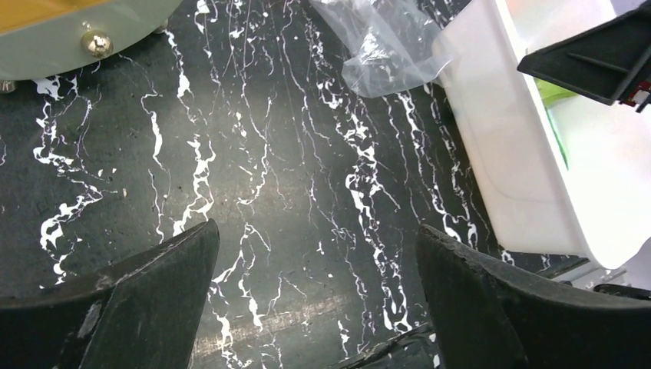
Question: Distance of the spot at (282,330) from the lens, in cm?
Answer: roughly 36.0 cm

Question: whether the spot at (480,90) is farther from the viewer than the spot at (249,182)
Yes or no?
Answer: yes

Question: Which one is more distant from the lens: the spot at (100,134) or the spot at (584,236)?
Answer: the spot at (584,236)

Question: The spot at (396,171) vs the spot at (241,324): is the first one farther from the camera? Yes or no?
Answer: yes

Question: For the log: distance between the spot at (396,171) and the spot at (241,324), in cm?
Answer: roughly 28.4 cm

